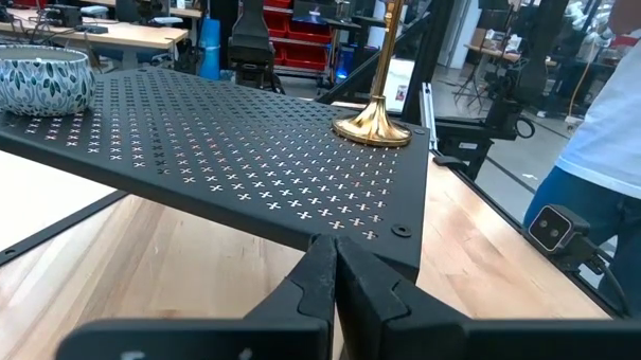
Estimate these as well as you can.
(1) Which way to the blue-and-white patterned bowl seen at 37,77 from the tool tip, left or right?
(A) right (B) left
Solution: B
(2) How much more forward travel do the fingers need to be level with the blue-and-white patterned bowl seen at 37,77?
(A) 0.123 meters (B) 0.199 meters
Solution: A
